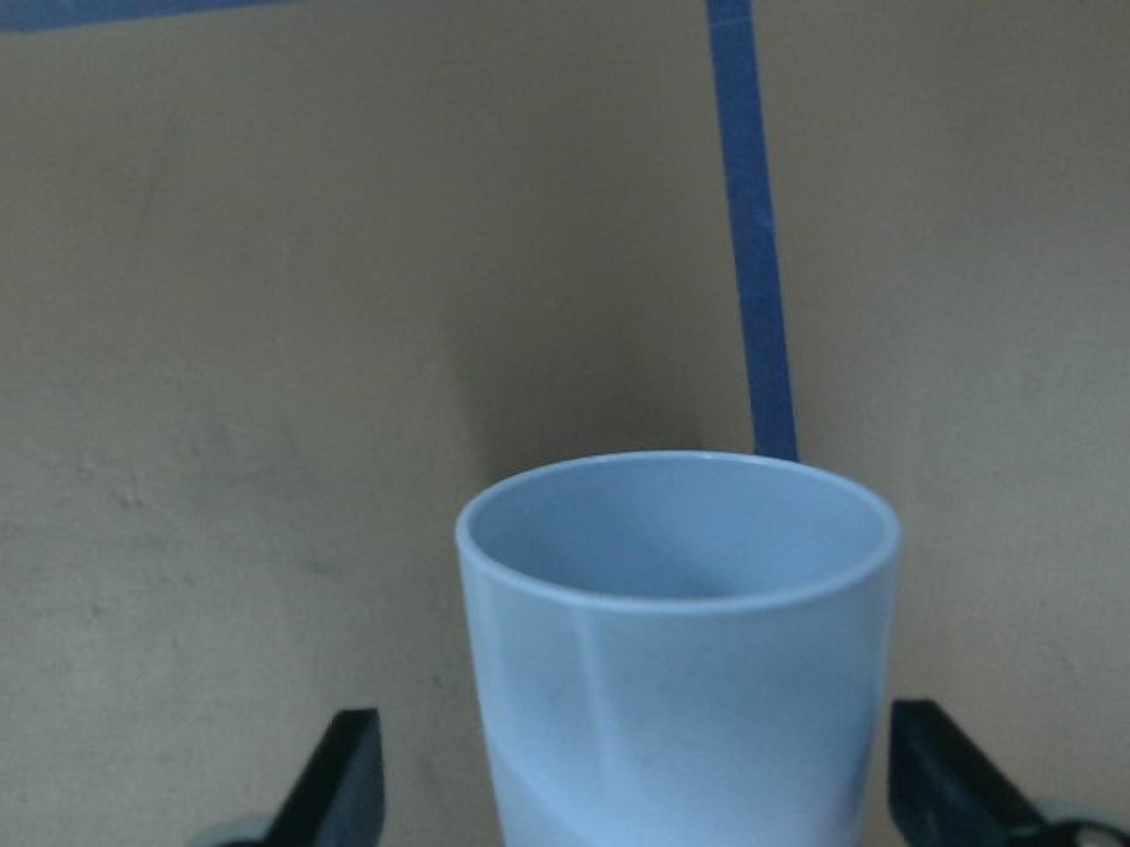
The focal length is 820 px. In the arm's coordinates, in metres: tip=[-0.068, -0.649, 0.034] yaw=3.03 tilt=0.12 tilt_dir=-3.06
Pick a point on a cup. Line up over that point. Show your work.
Cup: at (680, 607)
Where the gripper would land: (629, 721)
Error right in the picture: about 0.001 m
Error up in the picture: about 0.034 m
Picture right, in the arm's axes = (cos(yaw), sin(yaw)) = (cos(3.03), sin(3.03)) = (-0.994, 0.111)
Picture up, in the arm's axes = (-sin(yaw), cos(yaw)) = (-0.111, -0.994)
Move = error right * picture right + error up * picture up = 0.001 * (-0.994, 0.111) + 0.034 * (-0.111, -0.994) = (-0.005, -0.034) m
Goal = tip + move = (-0.068, -0.649) + (-0.005, -0.034) = (-0.073, -0.683) m
Length of the move = sqrt((-0.005)^2 + (-0.034)^2) = 0.034 m
Lined up to begin with (within 0.02 m)? 0.034 >= 0.02, so no
